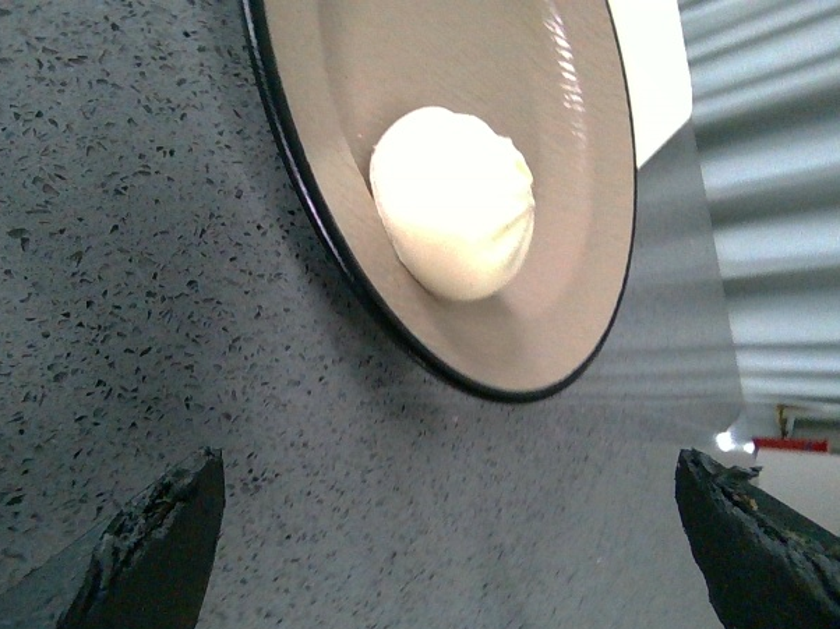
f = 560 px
What lateral correction lines the TCP up with the black-rimmed beige plate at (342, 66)? Use m. Digits only. Positive means left. 0.025
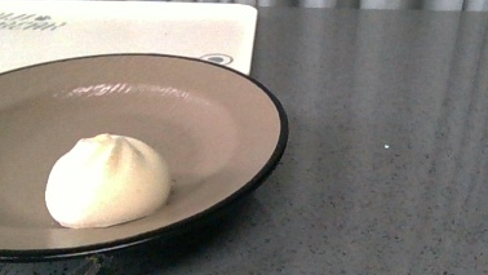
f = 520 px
What lateral correction lines the TCP up with the small cream-white bun? Use m. Digits only. Count left as positive. 0.079
